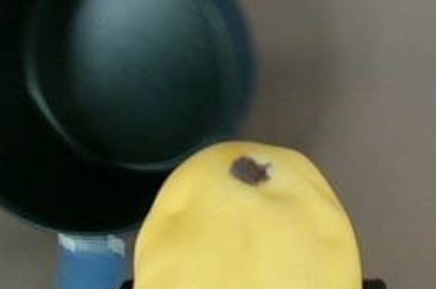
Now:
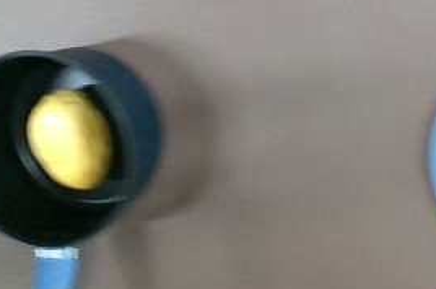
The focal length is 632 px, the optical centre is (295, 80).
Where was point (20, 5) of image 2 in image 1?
out of view
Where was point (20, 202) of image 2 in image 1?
[32, 162]
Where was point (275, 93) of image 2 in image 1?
[434, 18]
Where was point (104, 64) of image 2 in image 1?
out of view
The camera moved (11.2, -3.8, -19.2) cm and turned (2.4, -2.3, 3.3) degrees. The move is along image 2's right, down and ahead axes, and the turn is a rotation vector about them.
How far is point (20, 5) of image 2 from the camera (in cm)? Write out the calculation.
In image 1: out of view, so can't triangulate
Depth by eye ≈ 59.5 cm
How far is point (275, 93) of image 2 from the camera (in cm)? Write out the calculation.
In image 1: (434, 18)
Lens distortion: small
Corrected for the turn = (434, 18) rotated by (-2.4, 2.3, -3.3) degrees = (457, 35)
Parallax in x = 457 - 275 = 182 px
Pixels from centre = 457 - 295 = 162 px
Depth = (focal length * move right - pixels from centre * move ahead) / parallax = (632 * 11.2 - 162 * (-19.2)) / 182 = (7078.4 - (-3110.4)) / 182 = 10188.8 / 182 = 56.0 cm
